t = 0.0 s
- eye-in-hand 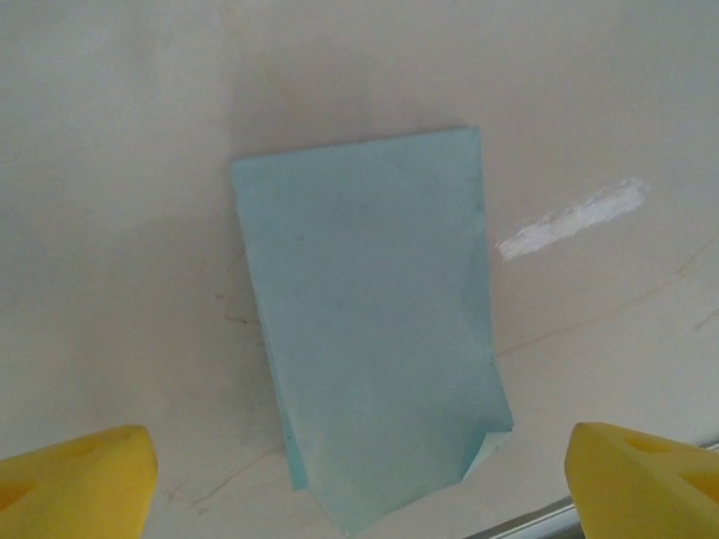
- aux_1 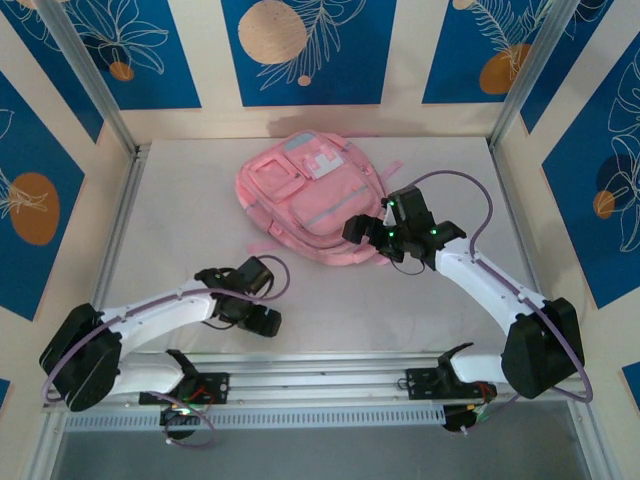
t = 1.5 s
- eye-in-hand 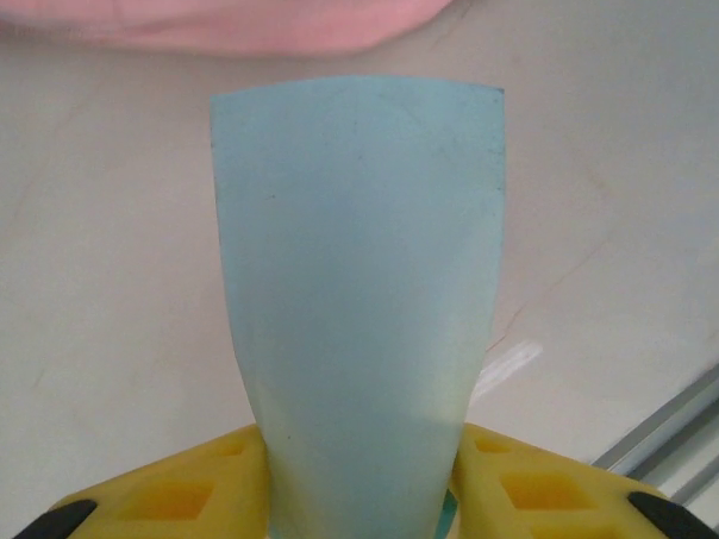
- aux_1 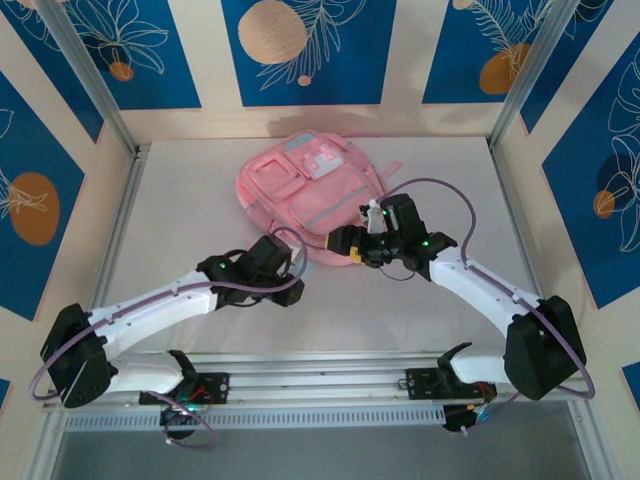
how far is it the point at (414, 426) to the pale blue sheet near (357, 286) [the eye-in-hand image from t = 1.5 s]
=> Roughly 2.4 cm
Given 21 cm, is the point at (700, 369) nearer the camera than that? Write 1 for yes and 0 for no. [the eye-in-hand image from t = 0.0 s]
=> 1
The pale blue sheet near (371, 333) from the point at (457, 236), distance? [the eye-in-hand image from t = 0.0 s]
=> Roughly 3.0 cm
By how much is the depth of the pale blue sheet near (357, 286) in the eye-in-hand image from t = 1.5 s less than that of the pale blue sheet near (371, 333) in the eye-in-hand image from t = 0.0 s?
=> 4.2 cm
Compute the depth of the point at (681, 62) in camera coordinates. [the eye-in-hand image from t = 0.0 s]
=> Roughly 9.9 cm
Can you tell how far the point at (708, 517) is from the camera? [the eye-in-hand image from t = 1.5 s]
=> Roughly 24.4 cm
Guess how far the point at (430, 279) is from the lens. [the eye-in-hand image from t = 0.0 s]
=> Roughly 10.7 cm
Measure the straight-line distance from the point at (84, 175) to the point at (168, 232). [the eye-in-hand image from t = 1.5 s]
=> Roughly 3.9 cm
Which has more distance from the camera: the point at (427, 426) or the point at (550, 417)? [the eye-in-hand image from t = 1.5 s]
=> The point at (550, 417)
